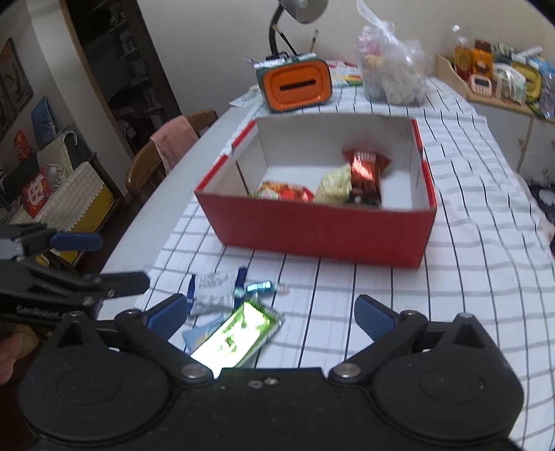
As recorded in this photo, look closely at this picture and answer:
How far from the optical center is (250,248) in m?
0.370

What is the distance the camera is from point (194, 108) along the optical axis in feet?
3.919

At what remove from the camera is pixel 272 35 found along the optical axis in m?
0.716

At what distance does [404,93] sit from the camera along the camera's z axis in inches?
21.32

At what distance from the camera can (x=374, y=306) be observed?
0.338ft

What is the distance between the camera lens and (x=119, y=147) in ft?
6.171

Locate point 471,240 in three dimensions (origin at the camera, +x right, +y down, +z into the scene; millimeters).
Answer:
(279, 6, 283)

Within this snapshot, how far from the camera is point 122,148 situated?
1.912 metres

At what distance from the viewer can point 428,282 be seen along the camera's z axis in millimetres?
269

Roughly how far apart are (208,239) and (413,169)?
1.114ft

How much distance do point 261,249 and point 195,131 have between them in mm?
663

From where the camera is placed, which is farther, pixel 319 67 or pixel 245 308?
pixel 319 67

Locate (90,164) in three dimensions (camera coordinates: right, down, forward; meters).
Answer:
(-1.344, -0.527, 1.516)

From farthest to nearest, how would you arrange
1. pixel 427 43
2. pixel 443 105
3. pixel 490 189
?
pixel 427 43
pixel 443 105
pixel 490 189

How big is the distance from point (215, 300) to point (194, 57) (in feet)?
3.818

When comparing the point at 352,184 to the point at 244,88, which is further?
the point at 244,88

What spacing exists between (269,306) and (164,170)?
674 mm
